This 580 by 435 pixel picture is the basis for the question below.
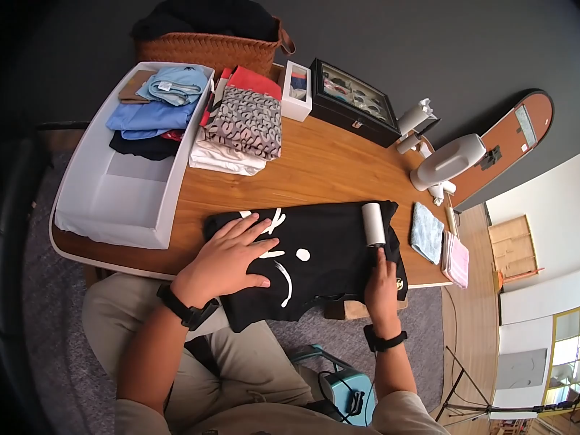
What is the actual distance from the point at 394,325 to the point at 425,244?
0.34 metres

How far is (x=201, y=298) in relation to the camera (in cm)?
28.2

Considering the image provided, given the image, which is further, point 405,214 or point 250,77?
point 405,214

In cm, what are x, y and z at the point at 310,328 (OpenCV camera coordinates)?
(10.2, 62.4, 113.9)

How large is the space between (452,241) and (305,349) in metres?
0.93

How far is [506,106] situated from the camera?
0.72 m

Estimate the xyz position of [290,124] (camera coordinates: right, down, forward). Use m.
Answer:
(-0.004, -0.262, 0.590)

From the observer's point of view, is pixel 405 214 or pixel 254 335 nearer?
pixel 254 335

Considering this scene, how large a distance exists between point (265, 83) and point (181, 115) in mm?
220

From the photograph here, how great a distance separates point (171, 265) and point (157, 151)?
0.27m

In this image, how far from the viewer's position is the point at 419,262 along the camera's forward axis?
1.955ft

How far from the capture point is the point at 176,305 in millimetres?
264

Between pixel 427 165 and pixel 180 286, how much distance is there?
78.8cm

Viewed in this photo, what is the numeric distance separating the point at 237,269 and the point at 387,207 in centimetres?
41.3

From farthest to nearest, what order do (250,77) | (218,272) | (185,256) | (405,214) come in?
(405,214) > (250,77) > (185,256) > (218,272)

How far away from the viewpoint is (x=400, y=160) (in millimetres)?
755

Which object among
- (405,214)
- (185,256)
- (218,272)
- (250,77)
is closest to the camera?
(218,272)

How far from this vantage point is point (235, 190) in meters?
0.45

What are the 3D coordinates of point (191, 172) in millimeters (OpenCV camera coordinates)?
(-206, -93, 425)

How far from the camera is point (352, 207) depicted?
54.1 cm

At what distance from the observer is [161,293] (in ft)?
0.87

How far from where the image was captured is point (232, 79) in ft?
1.37
